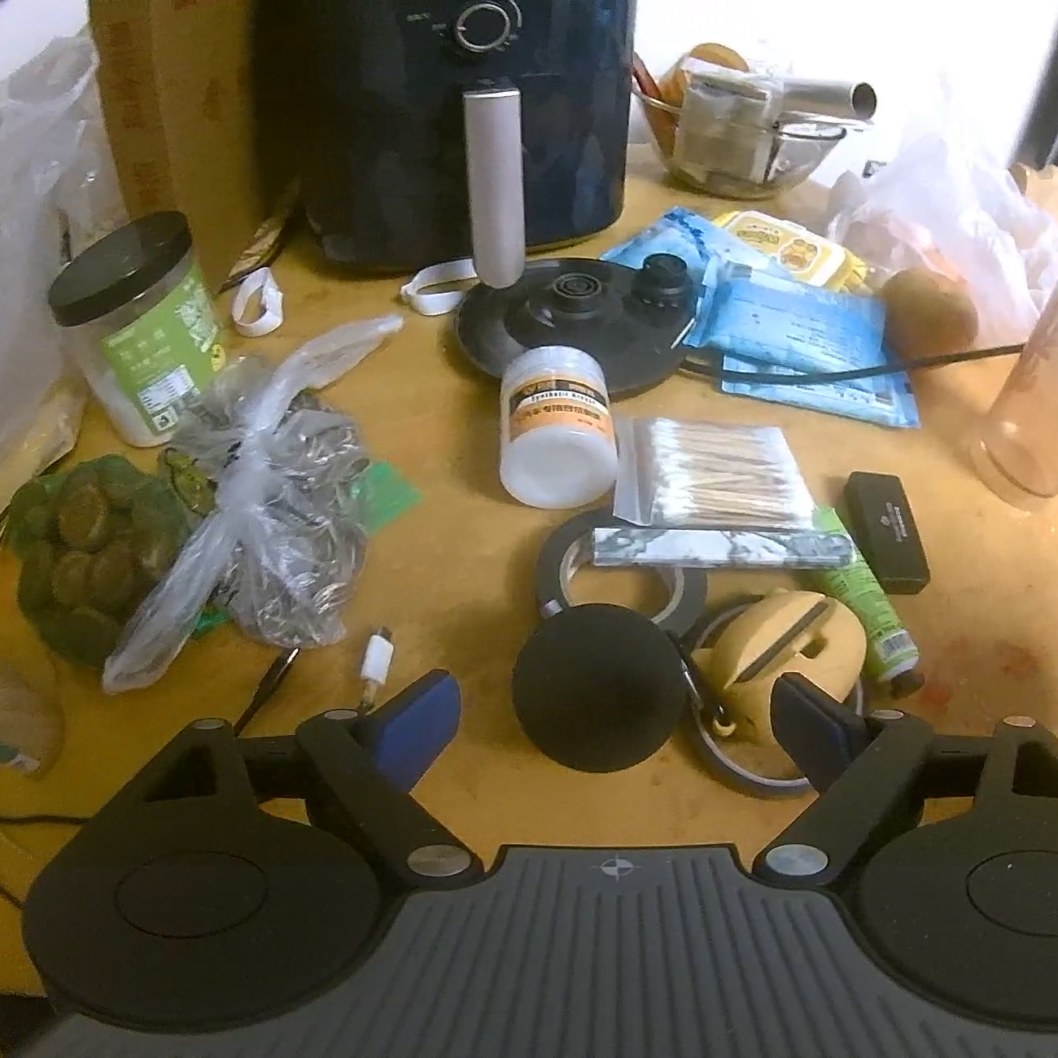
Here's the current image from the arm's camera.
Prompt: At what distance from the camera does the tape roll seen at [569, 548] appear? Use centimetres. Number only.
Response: 24.2

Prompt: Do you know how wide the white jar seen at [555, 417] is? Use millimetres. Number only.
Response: 46

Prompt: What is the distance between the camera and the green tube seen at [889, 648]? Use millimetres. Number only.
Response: 223

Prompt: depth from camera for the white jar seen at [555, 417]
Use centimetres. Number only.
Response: 23.7

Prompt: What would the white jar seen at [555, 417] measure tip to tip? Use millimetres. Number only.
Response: 73

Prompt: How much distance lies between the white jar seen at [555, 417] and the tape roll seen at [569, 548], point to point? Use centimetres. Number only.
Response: 5.3

